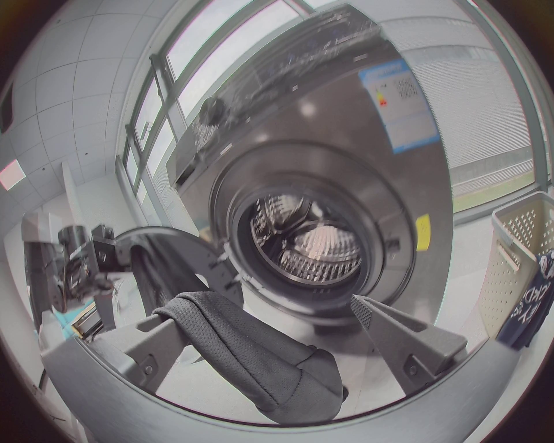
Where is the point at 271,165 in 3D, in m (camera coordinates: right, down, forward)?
(-0.011, -0.092, 0.242)

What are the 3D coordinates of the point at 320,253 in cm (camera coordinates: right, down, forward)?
(17.3, 13.5, 59.3)

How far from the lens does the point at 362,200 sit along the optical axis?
197mm

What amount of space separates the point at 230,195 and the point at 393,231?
311mm

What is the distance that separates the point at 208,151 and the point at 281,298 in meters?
0.41

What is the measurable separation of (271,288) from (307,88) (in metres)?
0.44

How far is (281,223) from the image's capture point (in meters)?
0.66

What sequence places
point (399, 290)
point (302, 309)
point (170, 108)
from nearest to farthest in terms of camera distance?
1. point (399, 290)
2. point (302, 309)
3. point (170, 108)

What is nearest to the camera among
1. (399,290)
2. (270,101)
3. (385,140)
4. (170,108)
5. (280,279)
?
(385,140)

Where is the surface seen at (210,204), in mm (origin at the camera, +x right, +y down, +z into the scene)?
(-167, -41, 352)

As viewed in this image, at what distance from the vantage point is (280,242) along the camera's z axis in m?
0.68

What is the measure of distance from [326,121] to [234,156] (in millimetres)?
168

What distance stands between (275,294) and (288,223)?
315 millimetres

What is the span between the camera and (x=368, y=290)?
0.826 ft

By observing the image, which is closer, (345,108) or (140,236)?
(345,108)

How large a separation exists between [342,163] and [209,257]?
0.37 metres

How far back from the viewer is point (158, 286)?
0.967ft

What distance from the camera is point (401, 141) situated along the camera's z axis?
0.441 ft

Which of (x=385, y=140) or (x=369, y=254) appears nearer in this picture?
(x=385, y=140)

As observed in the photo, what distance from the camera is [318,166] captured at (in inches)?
8.11

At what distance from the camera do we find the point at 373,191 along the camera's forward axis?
7.17 inches

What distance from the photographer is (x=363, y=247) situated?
0.22 meters

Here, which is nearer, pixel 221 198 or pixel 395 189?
pixel 395 189
